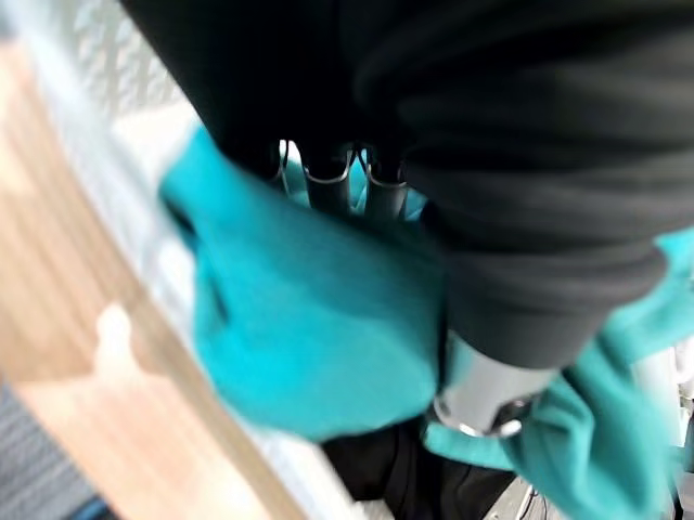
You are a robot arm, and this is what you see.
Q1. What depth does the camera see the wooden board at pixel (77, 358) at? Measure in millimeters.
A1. 206

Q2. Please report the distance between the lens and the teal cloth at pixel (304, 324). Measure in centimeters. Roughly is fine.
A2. 9

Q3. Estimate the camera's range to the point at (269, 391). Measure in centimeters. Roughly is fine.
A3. 9

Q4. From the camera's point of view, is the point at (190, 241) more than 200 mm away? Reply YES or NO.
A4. NO

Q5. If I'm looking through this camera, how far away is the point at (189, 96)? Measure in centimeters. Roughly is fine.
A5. 8

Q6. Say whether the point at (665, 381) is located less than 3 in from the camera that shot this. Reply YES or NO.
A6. NO

